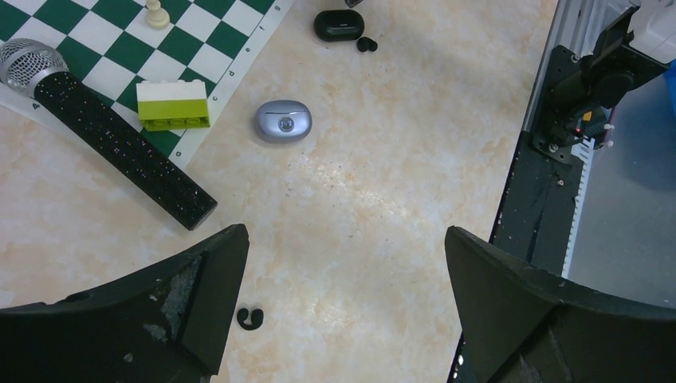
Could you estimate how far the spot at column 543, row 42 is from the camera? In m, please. 0.562 m
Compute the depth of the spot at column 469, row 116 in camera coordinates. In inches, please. 19.2 in
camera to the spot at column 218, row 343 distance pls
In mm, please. 117 mm
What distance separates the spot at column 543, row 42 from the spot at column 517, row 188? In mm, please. 266 mm
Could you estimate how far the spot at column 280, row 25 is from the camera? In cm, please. 43.0 cm
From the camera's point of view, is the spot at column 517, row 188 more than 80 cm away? no
